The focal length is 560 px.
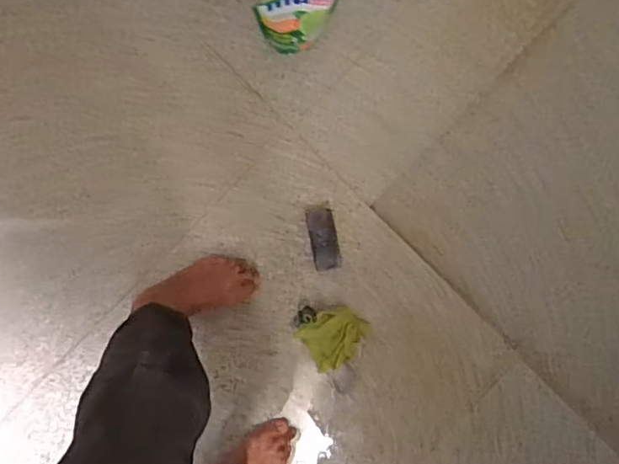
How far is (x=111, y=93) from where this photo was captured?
0.97m

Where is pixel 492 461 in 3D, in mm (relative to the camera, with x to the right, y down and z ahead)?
(345, 432, 1032)

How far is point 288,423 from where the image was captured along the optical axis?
1.02 metres

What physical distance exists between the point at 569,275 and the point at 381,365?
388 millimetres

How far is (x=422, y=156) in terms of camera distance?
3.323ft

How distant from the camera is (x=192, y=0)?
3.206 ft

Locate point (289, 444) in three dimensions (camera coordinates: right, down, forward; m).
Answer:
(-0.036, 0.391, 1.017)

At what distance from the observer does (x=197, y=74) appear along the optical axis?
0.98m

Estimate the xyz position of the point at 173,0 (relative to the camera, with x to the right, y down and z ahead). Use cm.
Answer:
(-23.3, -40.0, 97.5)

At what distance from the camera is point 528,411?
1.03m

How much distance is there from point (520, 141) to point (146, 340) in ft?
2.46

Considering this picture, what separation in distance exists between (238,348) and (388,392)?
0.938 ft

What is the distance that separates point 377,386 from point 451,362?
142mm

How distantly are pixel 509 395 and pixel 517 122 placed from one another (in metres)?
0.51

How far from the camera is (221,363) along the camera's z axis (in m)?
1.00

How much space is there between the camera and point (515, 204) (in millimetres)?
1034

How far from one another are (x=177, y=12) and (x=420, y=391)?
0.80 metres

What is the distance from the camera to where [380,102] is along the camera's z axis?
38.99 inches
